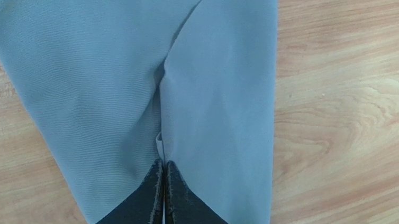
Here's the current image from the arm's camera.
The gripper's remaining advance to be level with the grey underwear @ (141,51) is 3 cm.
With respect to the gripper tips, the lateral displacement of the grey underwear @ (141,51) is 1 cm to the left.
